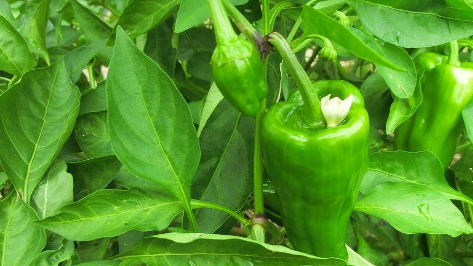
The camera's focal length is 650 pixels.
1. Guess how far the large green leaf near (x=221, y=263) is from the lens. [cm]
about 32.4 centimeters
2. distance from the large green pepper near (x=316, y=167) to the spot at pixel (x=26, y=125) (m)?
about 0.162 meters
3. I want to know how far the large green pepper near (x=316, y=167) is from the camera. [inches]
about 13.1 inches
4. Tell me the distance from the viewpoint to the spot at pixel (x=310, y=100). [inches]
about 12.9 inches
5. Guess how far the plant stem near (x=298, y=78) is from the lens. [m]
about 0.319 meters
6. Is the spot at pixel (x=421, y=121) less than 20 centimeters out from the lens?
nope
